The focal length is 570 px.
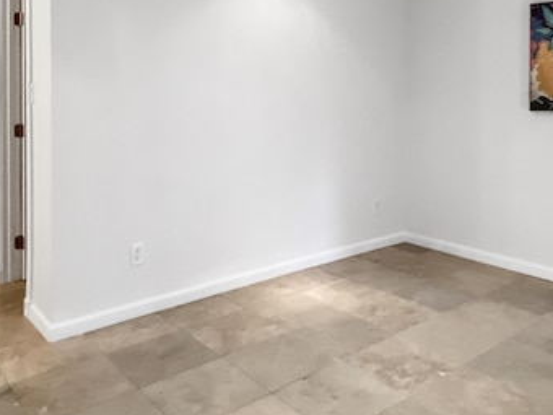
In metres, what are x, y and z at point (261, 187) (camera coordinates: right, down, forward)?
(-0.10, -0.15, 4.13)

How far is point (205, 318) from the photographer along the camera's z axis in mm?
3571

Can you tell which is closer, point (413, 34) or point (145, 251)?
point (145, 251)

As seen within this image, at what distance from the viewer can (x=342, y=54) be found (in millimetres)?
4507

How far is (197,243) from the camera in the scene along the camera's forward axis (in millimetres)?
3838

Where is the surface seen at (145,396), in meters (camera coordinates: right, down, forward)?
(-0.59, 0.85, 2.70)

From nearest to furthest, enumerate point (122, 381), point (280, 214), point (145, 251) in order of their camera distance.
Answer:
1. point (122, 381)
2. point (145, 251)
3. point (280, 214)

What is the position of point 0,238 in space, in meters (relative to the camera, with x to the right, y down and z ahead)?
(-1.97, 0.21, 4.28)

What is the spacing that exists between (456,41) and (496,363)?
9.04ft

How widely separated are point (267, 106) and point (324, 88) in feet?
1.97

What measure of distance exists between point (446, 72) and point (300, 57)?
1336 mm

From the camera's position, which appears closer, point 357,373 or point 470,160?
point 357,373

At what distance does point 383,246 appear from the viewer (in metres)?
5.05

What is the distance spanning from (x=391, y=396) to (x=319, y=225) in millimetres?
2064

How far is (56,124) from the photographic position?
3.19 m

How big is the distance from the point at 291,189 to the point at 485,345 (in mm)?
1835

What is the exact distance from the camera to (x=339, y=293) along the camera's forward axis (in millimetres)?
3960

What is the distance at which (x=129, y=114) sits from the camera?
11.2ft

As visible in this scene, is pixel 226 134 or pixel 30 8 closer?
pixel 30 8

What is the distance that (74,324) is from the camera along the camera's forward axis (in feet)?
11.0

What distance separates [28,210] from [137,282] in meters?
0.77

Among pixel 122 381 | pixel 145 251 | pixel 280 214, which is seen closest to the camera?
pixel 122 381

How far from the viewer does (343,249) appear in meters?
4.77
